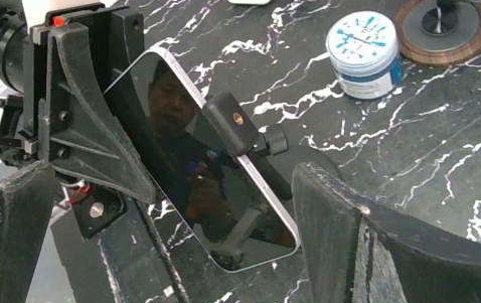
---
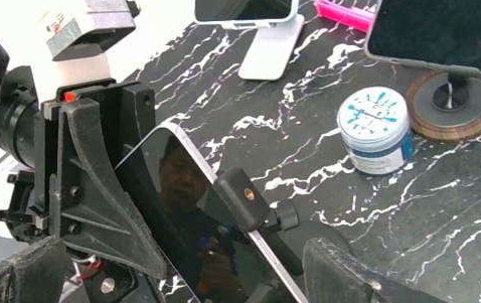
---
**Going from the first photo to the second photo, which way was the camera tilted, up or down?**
up

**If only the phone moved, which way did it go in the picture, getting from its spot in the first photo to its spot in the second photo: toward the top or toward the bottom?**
toward the bottom

